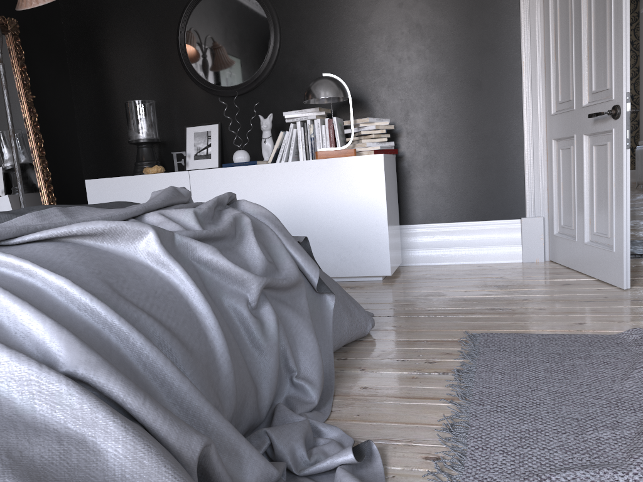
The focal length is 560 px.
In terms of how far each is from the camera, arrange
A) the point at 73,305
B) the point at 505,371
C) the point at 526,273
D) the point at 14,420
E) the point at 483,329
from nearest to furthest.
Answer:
1. the point at 14,420
2. the point at 73,305
3. the point at 505,371
4. the point at 483,329
5. the point at 526,273

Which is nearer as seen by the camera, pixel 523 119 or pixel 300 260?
pixel 300 260

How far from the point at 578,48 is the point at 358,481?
3204 millimetres

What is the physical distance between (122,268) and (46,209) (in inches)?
19.0

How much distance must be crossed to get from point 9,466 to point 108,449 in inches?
6.3

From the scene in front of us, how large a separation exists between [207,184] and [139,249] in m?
2.65

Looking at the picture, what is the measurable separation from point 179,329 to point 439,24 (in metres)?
3.54

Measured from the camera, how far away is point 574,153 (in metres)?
3.67

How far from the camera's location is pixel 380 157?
12.3 feet

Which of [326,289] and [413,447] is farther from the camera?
[326,289]

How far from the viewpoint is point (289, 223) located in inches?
158

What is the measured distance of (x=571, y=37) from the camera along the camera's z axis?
358cm

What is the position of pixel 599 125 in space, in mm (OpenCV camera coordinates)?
(1628, -741, 3263)

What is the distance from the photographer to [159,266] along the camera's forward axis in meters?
1.56

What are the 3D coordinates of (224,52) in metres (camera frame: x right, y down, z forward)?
(-0.80, -1.65, 4.60)

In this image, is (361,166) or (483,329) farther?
(361,166)

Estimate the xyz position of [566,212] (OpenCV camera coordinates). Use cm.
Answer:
(170, -28, 387)

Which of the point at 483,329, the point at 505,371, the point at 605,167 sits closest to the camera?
the point at 505,371

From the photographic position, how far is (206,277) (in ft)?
5.66

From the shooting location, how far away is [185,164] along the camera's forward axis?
4.78 m

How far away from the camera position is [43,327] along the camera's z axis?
40.4 inches

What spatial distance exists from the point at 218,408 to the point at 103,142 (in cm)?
430

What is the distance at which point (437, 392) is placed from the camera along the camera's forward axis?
194cm
